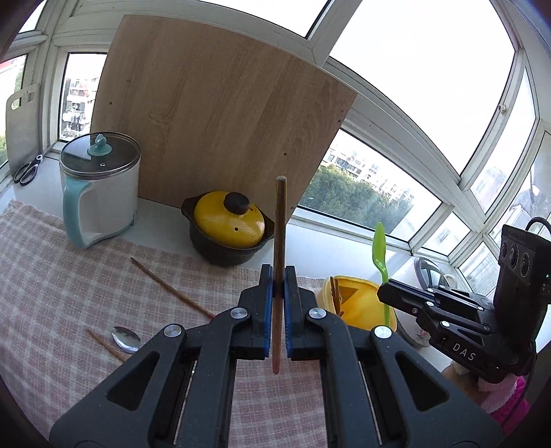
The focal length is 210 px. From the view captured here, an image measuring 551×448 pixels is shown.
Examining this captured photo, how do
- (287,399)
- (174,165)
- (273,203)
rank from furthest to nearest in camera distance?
(273,203)
(174,165)
(287,399)

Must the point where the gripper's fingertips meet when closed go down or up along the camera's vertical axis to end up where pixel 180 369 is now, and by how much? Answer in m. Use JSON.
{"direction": "down", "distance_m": 0.019}

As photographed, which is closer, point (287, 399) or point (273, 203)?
point (287, 399)

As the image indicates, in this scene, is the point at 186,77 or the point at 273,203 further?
the point at 273,203

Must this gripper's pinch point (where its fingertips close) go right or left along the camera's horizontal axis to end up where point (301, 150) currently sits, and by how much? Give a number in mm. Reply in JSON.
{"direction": "right", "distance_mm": 58}

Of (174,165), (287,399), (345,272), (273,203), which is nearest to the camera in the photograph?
(287,399)

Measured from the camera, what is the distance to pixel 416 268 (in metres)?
0.48

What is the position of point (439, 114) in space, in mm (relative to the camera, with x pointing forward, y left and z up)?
(535, -598, 377)

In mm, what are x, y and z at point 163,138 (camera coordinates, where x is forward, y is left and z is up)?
(379, 235, 166)

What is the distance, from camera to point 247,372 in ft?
0.88

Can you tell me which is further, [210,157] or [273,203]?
[273,203]

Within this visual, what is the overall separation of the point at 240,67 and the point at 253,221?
308 millimetres

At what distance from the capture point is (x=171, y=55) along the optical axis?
281 millimetres

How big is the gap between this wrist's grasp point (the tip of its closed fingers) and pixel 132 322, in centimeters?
27.5

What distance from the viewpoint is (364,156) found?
0.61m

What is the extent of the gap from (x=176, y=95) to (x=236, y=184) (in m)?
0.24

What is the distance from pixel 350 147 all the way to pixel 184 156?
0.46m

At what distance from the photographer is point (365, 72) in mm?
443

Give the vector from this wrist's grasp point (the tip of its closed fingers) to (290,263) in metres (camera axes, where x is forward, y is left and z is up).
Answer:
(0.380, -0.034, -0.076)

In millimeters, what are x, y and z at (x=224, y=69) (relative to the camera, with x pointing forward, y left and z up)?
(325, 100, 284)

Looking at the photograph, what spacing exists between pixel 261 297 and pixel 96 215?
0.35 m

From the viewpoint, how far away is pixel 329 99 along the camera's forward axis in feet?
1.30

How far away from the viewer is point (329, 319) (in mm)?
75

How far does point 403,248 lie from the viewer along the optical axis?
36.05 inches

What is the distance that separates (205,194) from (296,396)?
420 millimetres

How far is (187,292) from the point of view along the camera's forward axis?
13.09 inches

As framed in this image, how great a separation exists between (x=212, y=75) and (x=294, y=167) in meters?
0.27
